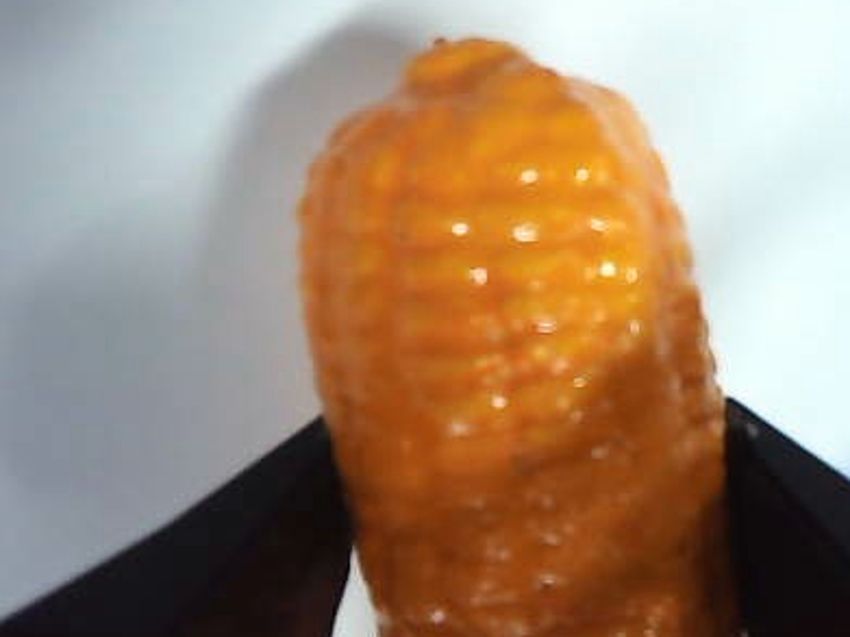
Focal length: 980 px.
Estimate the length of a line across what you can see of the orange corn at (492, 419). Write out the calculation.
True size ≈ 4.5 cm
Opposite edges: (336, 454), (712, 371)
Size in pixels = √((712 - 336)² + (454 - 371)²) = 385 px
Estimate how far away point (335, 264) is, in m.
0.107
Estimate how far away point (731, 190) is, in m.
0.180
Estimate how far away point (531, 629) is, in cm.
10.5
